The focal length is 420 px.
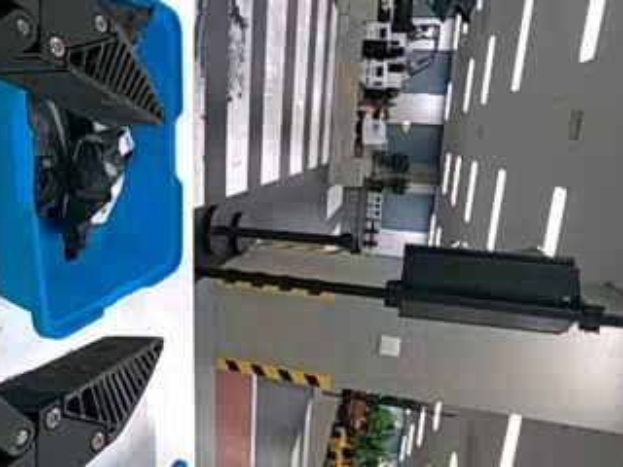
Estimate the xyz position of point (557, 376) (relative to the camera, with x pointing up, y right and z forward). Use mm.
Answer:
(-852, 1463, 2485)

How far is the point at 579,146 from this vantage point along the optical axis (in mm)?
3868

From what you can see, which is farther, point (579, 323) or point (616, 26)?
point (616, 26)

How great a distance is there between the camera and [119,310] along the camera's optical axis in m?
0.572

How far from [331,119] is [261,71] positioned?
3.487 m

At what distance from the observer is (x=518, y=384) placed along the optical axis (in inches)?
100.03

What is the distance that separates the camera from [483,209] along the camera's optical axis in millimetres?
7168

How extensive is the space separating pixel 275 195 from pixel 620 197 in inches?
109.77

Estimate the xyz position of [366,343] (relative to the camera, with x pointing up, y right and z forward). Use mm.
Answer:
(-702, 353, 2688)

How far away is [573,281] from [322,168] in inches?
188.11

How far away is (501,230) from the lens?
6113 mm

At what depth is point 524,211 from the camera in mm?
5194

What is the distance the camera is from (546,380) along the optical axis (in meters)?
2.504

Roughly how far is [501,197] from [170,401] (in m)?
6.401

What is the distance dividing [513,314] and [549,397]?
1.197m

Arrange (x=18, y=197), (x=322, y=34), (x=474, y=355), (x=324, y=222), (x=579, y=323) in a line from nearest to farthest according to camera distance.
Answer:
(x=18, y=197) → (x=579, y=323) → (x=474, y=355) → (x=322, y=34) → (x=324, y=222)

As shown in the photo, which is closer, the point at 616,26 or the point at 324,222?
the point at 616,26

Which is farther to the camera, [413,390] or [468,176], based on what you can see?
[468,176]

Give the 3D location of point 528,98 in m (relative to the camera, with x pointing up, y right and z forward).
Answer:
(1.819, 2.910, 5.604)

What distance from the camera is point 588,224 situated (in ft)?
11.535

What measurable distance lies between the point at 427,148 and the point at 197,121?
10715 mm

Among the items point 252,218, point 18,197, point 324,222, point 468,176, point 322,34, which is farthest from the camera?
point 468,176

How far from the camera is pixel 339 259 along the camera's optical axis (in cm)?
321.3
